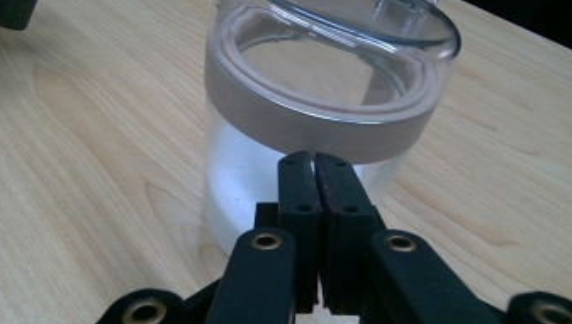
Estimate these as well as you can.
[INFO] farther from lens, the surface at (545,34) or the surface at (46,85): The surface at (545,34).
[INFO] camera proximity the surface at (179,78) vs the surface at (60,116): The surface at (60,116).
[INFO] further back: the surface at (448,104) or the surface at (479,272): The surface at (448,104).
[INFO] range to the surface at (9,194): 16.8 centimetres.
